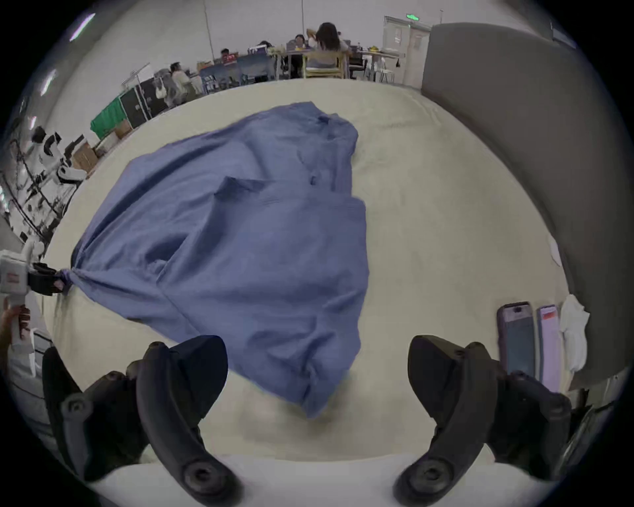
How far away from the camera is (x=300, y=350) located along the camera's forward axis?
143 millimetres

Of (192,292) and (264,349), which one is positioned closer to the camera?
(264,349)

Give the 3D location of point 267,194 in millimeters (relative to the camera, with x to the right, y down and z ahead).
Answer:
(-60, -71, 216)

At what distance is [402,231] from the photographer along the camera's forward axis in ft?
0.677

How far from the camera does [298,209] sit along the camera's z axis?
0.206 m

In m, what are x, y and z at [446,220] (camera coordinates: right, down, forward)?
(0.177, -0.045, 0.215)

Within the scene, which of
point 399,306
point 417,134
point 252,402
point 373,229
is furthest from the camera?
point 417,134

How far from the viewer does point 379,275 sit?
0.590 feet

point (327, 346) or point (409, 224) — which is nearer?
point (327, 346)

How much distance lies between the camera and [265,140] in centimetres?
29.1

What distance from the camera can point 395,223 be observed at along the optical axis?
0.212 m

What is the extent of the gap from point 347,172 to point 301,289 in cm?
18.0

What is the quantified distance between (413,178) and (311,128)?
21.2 cm

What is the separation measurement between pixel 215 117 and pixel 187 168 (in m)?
0.346

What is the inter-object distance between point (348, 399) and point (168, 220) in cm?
31.6

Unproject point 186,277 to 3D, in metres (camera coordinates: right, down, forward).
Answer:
(-0.145, 0.026, 0.176)

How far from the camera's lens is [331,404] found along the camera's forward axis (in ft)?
0.404

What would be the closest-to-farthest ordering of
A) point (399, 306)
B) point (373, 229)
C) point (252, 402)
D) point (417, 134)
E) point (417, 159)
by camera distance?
point (252, 402), point (399, 306), point (373, 229), point (417, 159), point (417, 134)

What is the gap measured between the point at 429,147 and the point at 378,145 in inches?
5.15

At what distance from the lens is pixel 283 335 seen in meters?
0.150

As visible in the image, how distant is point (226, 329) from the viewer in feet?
0.495

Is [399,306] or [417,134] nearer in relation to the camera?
[399,306]

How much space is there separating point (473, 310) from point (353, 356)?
0.144 meters
